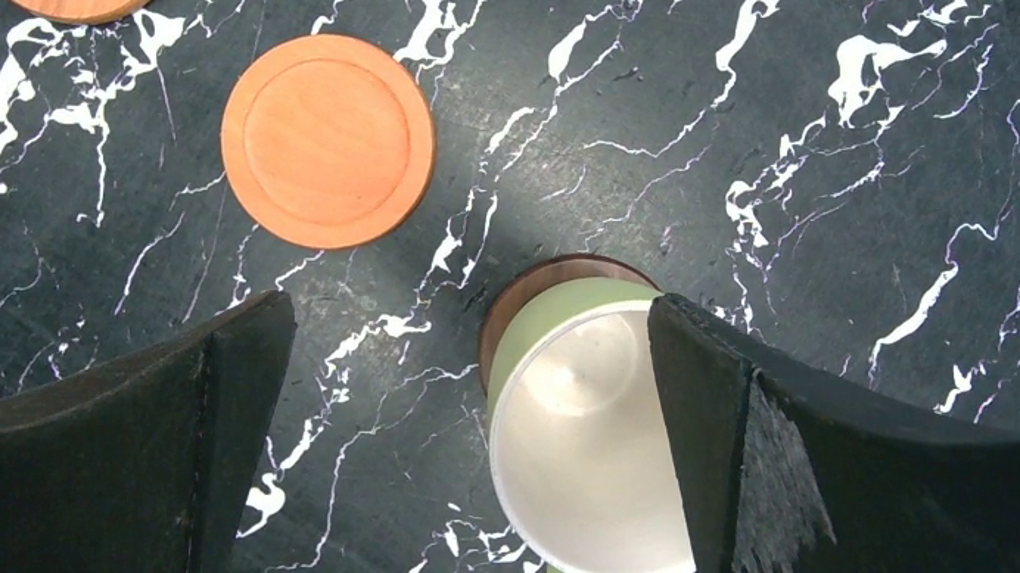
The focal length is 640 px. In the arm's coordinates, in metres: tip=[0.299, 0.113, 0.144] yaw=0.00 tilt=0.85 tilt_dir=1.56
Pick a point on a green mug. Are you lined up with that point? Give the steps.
Green mug: pixel (597, 445)
Where the gripper would land if lowered vertically: (476, 264)
Gap right in the picture: about 0.048 m
Gap up in the picture: about -0.072 m
Picture right, in the arm's axes = (cos(yaw), sin(yaw)) = (cos(0.00), sin(0.00)) = (1.000, 0.000)
Picture up, in the arm's axes = (-sin(yaw), cos(yaw)) = (0.000, 1.000)
Move = gap right * picture right + gap up * picture up = 0.048 * (1.000, 0.000) + (-0.072) * (0.000, 1.000) = (0.048, -0.072) m
Target = tip + move = (0.299, 0.113) + (0.048, -0.072) = (0.347, 0.041) m
Distance to move = sqrt(0.048^2 + (-0.072)^2) = 0.087 m
Lined up (within 0.02 m)? 0.087 >= 0.02, so no
